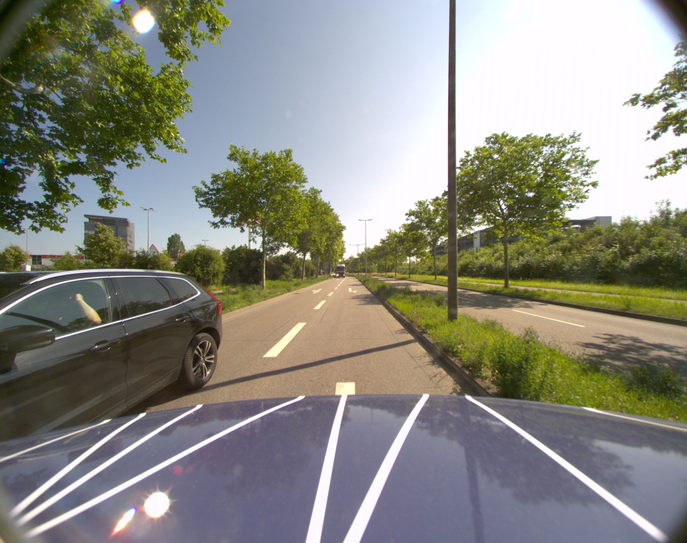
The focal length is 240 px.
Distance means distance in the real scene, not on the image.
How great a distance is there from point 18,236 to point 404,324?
10028mm

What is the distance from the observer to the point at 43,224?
234 inches

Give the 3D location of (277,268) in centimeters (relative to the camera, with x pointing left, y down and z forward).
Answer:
(1155, -90, 4112)

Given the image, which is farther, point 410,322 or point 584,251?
point 584,251

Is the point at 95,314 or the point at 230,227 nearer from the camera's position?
the point at 95,314

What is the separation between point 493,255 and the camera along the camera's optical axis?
45634mm

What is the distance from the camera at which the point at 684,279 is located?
601 inches

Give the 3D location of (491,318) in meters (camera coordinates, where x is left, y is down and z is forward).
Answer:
(-5.38, 1.60, 8.84)

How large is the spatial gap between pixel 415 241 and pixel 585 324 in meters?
26.3

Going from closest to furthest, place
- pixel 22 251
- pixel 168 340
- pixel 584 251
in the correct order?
1. pixel 168 340
2. pixel 584 251
3. pixel 22 251

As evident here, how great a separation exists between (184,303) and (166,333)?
733mm

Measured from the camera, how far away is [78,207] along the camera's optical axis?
19.3ft

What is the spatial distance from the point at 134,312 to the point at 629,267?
98.5ft

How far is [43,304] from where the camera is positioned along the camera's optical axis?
1.87m

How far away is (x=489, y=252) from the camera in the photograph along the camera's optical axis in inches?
1904

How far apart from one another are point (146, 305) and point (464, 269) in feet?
171

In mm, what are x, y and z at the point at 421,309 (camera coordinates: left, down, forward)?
(-2672, 1242, 8417)

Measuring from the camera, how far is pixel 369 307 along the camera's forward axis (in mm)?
11182

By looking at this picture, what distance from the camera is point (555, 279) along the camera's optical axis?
1022 inches

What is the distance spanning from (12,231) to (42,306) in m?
6.83

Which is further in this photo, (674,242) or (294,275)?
(294,275)

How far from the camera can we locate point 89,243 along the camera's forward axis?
67.1 feet

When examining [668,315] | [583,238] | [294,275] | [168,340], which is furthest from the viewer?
[294,275]
